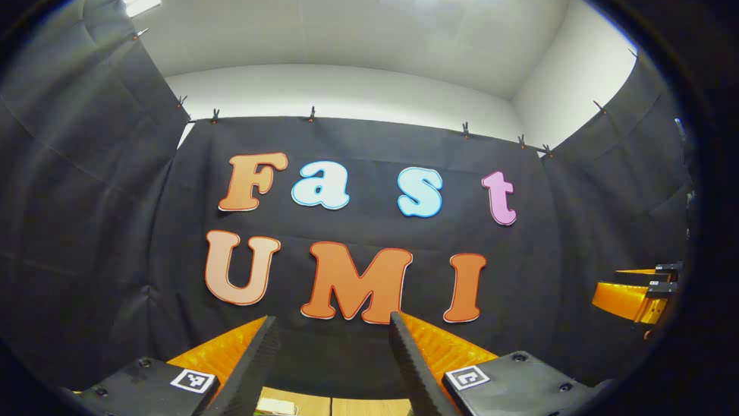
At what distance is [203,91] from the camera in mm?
1893

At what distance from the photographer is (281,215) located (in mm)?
871

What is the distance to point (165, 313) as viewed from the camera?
24.39 inches

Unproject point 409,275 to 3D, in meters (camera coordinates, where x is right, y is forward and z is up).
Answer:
(0.142, 0.793, -0.260)

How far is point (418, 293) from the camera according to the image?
0.77 m

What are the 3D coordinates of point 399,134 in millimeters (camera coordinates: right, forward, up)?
(153, 1111, 394)

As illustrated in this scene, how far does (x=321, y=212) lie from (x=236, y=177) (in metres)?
0.44

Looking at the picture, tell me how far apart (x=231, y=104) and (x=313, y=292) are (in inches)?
86.08

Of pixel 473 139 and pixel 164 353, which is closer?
pixel 164 353

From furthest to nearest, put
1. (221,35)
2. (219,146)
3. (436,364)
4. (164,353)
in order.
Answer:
(221,35), (219,146), (164,353), (436,364)

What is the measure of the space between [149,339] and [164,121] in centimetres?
123.9

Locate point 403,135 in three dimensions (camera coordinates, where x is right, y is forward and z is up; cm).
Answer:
(17.2, 111.1, 38.9)

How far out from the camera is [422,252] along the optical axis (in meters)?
0.83

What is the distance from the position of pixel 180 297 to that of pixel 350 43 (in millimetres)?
2632

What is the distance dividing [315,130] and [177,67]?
2.63m

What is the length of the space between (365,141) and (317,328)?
2.938ft

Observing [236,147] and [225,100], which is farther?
[225,100]

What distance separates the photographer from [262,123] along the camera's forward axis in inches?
43.65

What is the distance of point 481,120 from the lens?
2115 millimetres

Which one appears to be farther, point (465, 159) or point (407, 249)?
point (465, 159)

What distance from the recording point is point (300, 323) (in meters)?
0.70

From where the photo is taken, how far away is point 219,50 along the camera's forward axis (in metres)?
1.71

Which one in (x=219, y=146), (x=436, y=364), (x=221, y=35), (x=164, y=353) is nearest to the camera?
(x=436, y=364)
